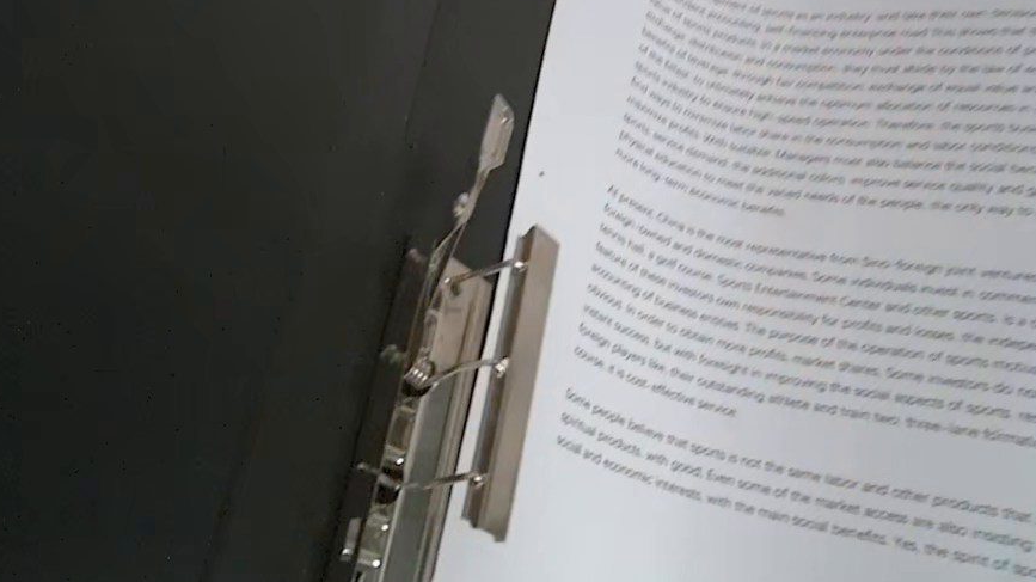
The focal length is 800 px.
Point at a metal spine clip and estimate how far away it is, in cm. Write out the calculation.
Position in the image: (436, 361)
Opposite edges: (373, 391), (525, 427)
Size in the image = sqrt((525 - 373)**2 + (427 - 391)**2) = 156 px
Actual size ~ 3.4 cm
Depth = focal length * actual size / size in the image = 800 * 3.4 / 156 = 17.4 cm
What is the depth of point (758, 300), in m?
0.244
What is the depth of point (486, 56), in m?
0.215
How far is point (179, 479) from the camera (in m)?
0.141
